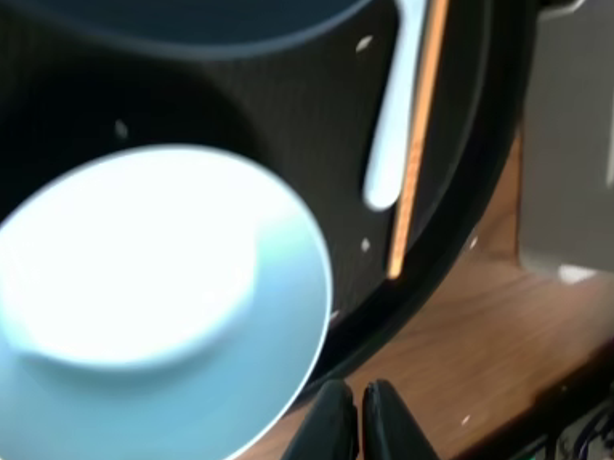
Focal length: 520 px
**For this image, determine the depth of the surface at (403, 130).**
It's about 0.251 meters away.

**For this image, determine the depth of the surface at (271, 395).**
It's about 0.208 meters away.

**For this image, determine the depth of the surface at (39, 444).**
It's about 0.174 meters away.

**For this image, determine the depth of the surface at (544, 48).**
It's about 0.281 meters away.

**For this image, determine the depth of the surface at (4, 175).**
It's about 0.181 meters away.

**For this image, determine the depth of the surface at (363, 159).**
It's about 0.250 meters away.

